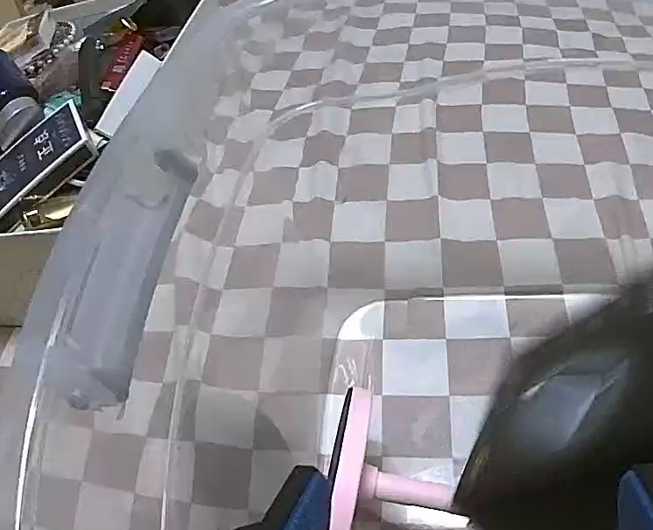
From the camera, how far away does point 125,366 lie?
0.139 metres

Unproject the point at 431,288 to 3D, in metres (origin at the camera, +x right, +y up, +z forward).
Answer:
(0.068, -0.015, 0.341)

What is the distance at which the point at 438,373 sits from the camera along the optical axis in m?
0.306

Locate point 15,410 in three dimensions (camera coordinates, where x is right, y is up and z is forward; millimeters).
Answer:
(-77, -30, 110)

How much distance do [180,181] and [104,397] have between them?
0.080m

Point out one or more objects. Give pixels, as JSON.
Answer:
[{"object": "blurred black box", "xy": [607, 412]}, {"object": "pink round mirror", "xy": [345, 491]}]

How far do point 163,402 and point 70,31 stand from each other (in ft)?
1.203

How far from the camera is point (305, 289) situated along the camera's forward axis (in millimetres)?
361

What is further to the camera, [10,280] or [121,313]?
[10,280]

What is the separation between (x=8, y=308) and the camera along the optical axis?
365 millimetres

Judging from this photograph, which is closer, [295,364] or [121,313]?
[121,313]

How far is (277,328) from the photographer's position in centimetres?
34.9

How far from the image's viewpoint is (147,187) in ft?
0.543

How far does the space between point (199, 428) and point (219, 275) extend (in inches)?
4.37

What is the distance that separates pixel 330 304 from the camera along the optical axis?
13.78 inches

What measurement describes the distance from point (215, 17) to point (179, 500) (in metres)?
0.253

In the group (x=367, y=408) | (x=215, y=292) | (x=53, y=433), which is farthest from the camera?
(x=215, y=292)

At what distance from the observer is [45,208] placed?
1.023 feet
